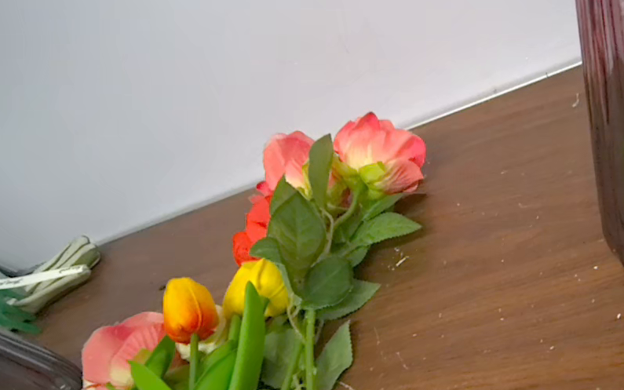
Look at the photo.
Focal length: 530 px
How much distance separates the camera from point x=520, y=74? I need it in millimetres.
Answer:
Point x=520, y=74 sits about 518 millimetres away.
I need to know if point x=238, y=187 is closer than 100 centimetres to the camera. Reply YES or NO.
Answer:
YES
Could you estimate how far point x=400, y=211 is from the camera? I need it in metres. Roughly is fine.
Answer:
Point x=400, y=211 sits about 0.46 metres away.
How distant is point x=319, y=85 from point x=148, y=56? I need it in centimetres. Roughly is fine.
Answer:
Looks like 17 centimetres.
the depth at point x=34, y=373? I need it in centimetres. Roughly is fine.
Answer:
I'd estimate 49 centimetres.
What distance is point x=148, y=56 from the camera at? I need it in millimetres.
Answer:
I'd say 652 millimetres.
